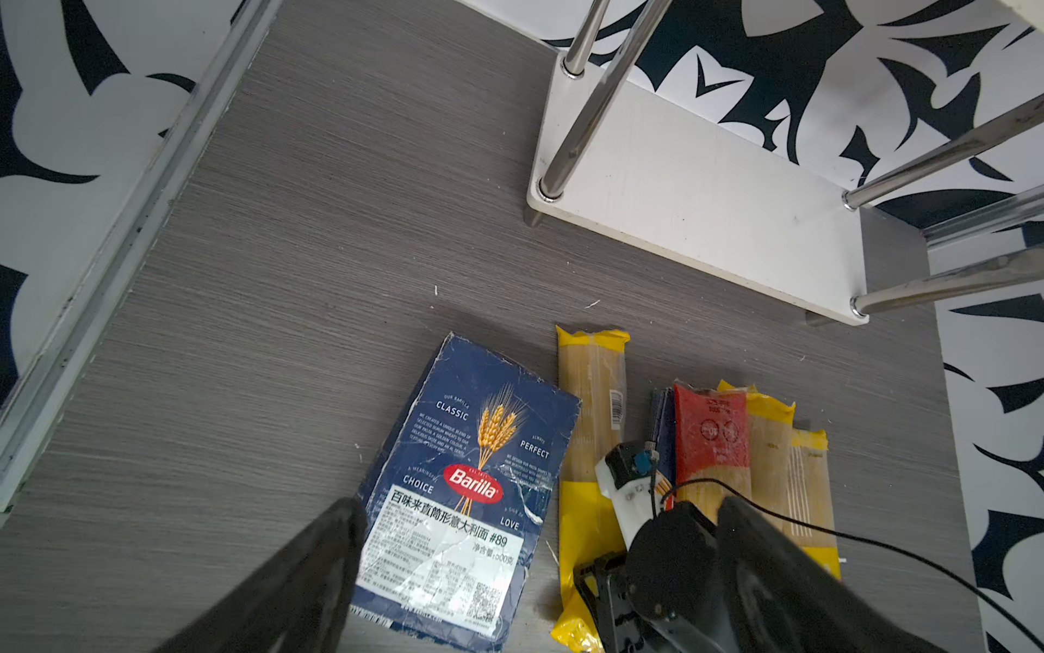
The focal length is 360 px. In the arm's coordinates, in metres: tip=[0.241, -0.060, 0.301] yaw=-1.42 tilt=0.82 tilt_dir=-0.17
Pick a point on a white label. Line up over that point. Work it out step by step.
White label: at (440, 561)
Where the gripper would land: (448, 462)
Offset right in the picture ≈ -0.003 m
Offset up in the picture ≈ -0.063 m
Picture right, in the arm's axes = (cos(yaw), sin(yaw)) = (cos(-1.42), sin(-1.42)) = (0.150, -0.989)
Picture up, in the arm's axes = (-sin(yaw), cos(yaw)) = (0.989, 0.150)
Move = offset right * picture right + offset up * picture up = -0.003 * (0.150, -0.989) + (-0.063) * (0.989, 0.150) = (-0.063, -0.006) m
New position = tip + move = (0.241, -0.060) + (-0.063, -0.006) = (0.178, -0.066) m
Distance to move = sqrt((-0.063)^2 + (-0.006)^2) = 0.063 m
Lined up to begin with (within 0.02 m)? 0.063 >= 0.02, so no
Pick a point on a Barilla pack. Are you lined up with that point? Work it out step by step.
Barilla pack: at (454, 493)
Where the gripper would land: (448, 462)
Offset right in the picture ≈ 0.006 m
Offset up in the picture ≈ -0.021 m
Picture right, in the arm's axes = (cos(yaw), sin(yaw)) = (cos(-1.42), sin(-1.42)) = (0.150, -0.989)
Picture up, in the arm's axes = (-sin(yaw), cos(yaw)) = (0.989, 0.150)
Move = offset right * picture right + offset up * picture up = 0.006 * (0.150, -0.989) + (-0.021) * (0.989, 0.150) = (-0.020, -0.009) m
New position = tip + move = (0.241, -0.060) + (-0.020, -0.009) = (0.221, -0.069) m
Distance to move = sqrt((-0.020)^2 + (-0.009)^2) = 0.022 m
Lined up (within 0.02 m)? 0.022 >= 0.02, so no
